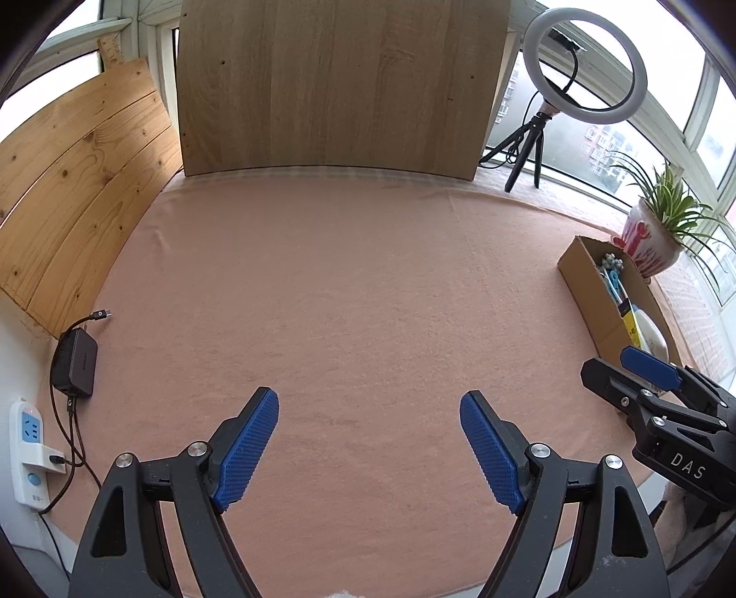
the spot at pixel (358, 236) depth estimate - 13.5 inches
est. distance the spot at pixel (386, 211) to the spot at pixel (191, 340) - 11.7 inches
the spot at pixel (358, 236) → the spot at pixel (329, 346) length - 6.1 inches
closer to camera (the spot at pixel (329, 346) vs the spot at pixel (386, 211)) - the spot at pixel (329, 346)
